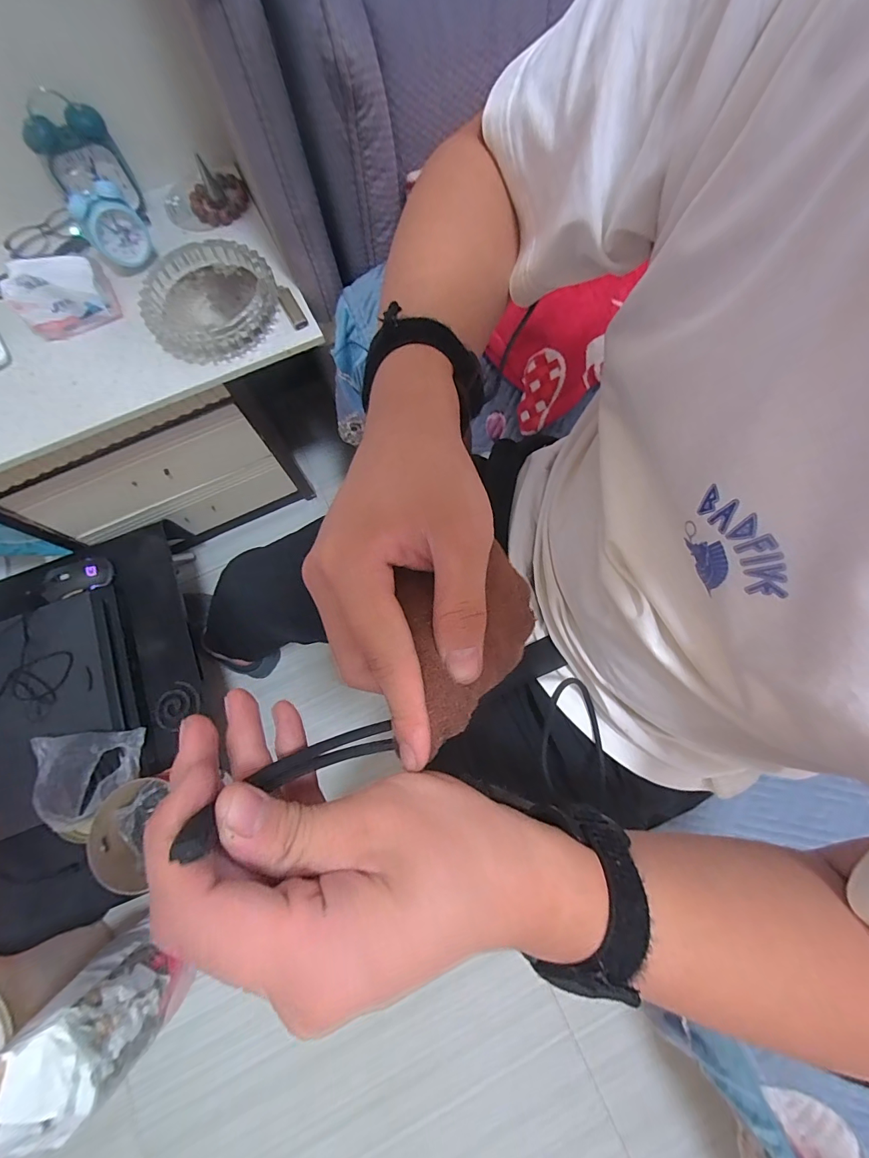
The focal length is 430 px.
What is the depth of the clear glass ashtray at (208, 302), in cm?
63.2
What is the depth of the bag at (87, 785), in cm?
65.2
